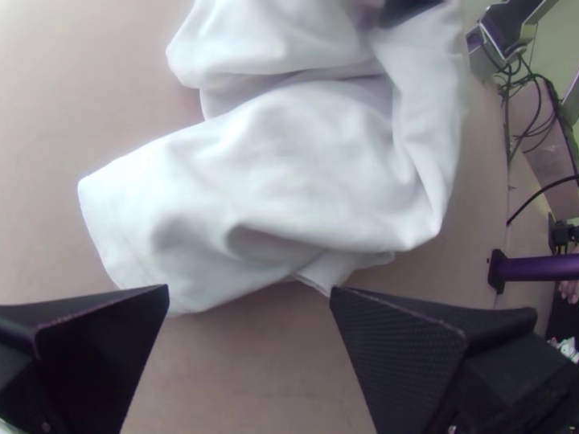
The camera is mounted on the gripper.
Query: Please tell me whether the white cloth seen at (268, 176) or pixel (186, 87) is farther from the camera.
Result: pixel (186, 87)
